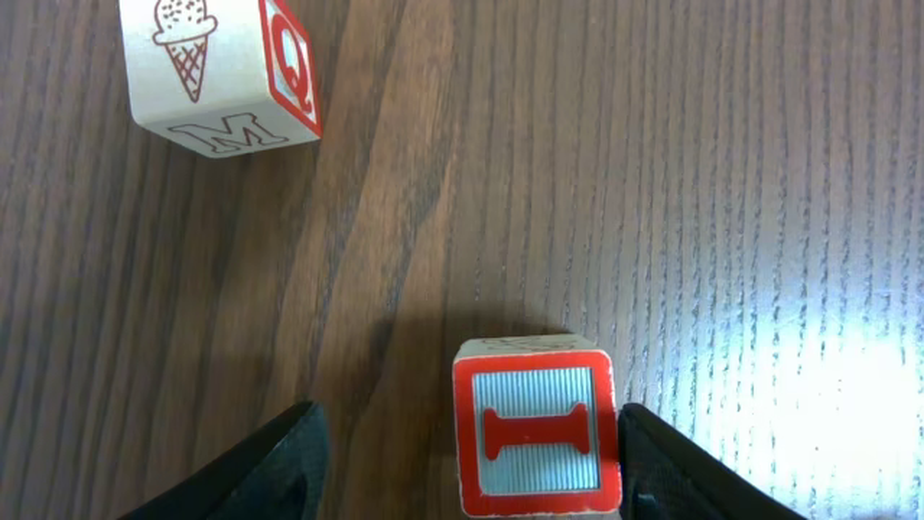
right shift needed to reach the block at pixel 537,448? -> Yes
